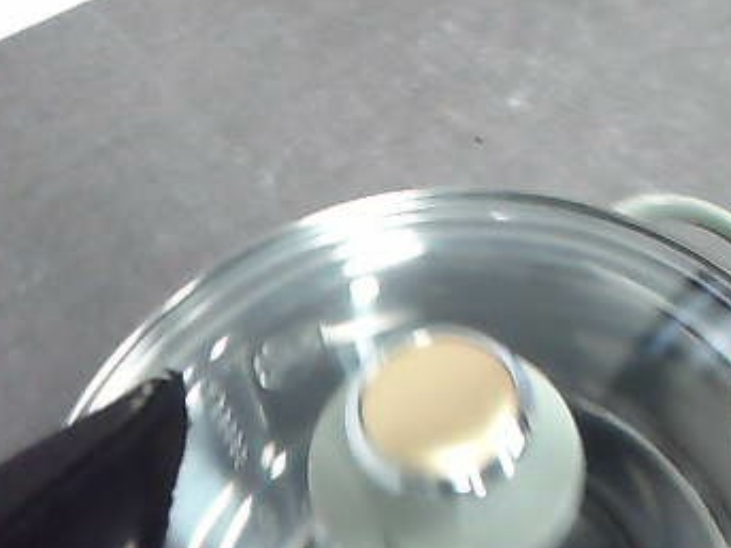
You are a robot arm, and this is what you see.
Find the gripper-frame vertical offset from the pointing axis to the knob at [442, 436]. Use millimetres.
60 mm down
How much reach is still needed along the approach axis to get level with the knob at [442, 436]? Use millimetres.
80 mm
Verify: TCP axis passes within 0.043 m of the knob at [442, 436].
No
